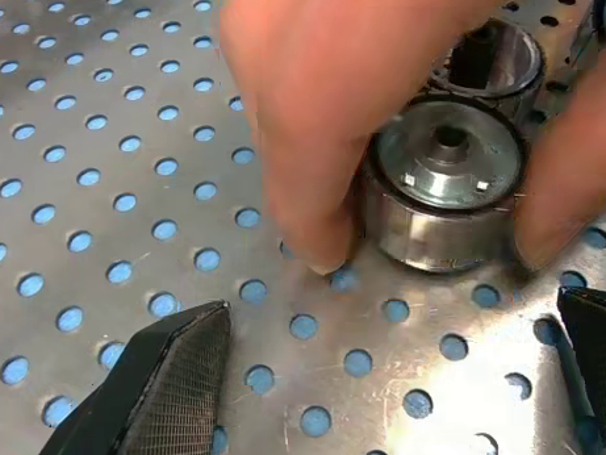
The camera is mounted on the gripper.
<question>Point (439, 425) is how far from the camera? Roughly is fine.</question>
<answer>10cm</answer>
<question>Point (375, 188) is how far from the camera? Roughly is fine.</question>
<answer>11cm</answer>
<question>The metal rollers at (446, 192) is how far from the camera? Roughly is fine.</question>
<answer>10cm</answer>
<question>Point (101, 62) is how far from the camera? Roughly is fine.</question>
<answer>17cm</answer>
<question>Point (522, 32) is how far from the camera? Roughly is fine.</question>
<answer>14cm</answer>
